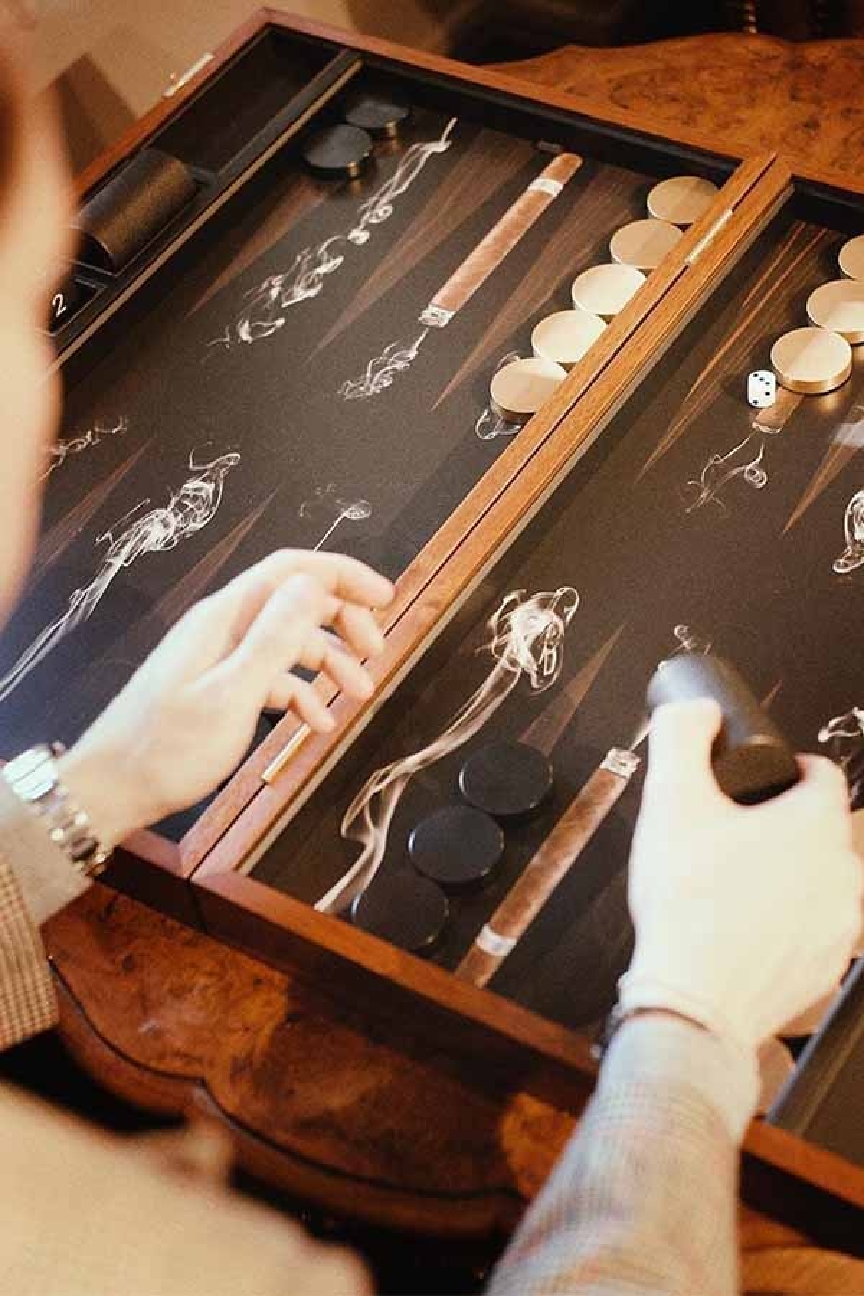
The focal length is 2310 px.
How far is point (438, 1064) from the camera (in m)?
1.275
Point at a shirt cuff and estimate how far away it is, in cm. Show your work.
Pixel: (686, 1064)
Opposite edges: (615, 1033), (758, 1096)
Span in the image = √((758 - 615)² + (1096 - 1033)²) = 156 px
Real span ≈ 7.5 cm
Depth = focal length · real span / span in the image = 2310 · 7.5 / 156 = 111.1 cm
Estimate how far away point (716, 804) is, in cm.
118.1
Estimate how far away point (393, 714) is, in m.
1.378
